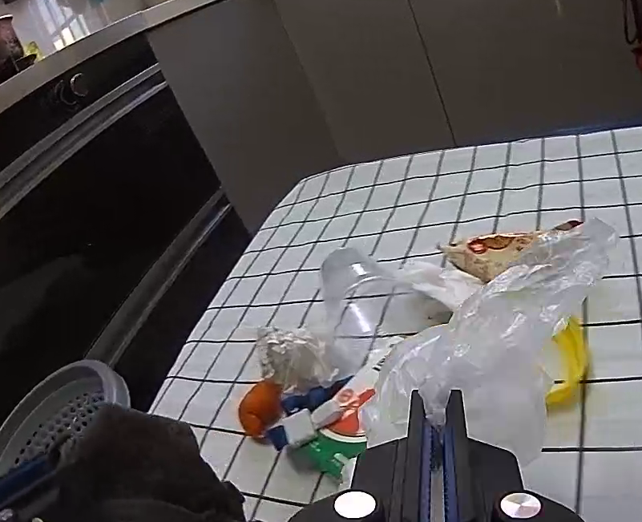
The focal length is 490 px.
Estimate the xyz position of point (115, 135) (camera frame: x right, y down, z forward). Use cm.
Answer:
(-37.1, -22.1, 80.3)

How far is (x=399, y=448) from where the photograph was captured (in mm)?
97

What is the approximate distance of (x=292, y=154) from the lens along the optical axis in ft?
4.195

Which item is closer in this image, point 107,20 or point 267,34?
point 267,34

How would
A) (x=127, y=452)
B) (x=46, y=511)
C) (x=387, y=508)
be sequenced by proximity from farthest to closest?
(x=127, y=452)
(x=46, y=511)
(x=387, y=508)

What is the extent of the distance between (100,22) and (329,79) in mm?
823

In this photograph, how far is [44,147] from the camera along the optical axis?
2.220 ft

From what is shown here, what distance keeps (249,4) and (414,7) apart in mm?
418

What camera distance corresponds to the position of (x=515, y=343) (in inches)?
5.12

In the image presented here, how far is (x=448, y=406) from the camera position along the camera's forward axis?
0.114m

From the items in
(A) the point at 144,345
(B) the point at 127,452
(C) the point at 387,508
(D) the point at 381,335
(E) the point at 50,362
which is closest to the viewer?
(C) the point at 387,508

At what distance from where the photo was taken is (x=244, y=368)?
1.369 ft

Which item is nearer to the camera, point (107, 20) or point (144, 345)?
point (144, 345)

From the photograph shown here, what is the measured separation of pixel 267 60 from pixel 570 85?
77.3 centimetres

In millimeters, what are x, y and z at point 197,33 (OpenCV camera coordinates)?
(-292, -494, 986)

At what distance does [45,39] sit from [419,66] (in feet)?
3.632

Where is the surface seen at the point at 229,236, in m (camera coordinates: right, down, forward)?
(-0.196, -0.054, 1.043)

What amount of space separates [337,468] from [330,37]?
4.022 feet

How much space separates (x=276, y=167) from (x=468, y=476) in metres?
1.164

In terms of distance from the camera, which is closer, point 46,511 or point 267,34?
point 46,511

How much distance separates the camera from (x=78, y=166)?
2.402 ft

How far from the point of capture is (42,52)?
1.205 m

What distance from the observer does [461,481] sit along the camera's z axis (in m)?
0.083
